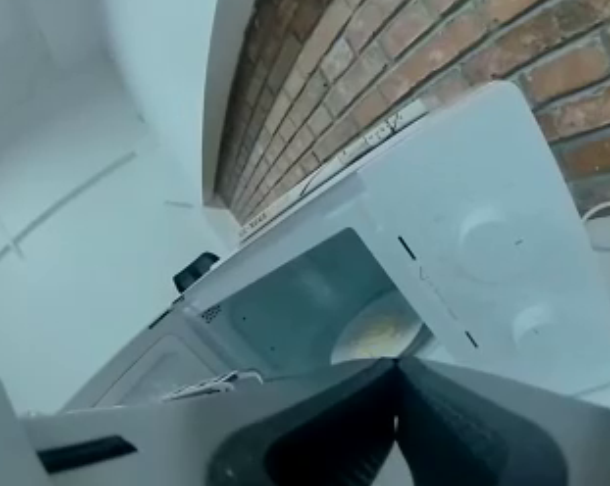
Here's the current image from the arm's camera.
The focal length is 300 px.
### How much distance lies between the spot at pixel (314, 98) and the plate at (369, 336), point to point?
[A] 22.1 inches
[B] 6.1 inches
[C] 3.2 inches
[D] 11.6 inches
A

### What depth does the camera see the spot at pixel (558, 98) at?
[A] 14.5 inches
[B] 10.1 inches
B

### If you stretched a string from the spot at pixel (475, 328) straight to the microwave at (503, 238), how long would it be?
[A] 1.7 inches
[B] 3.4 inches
B

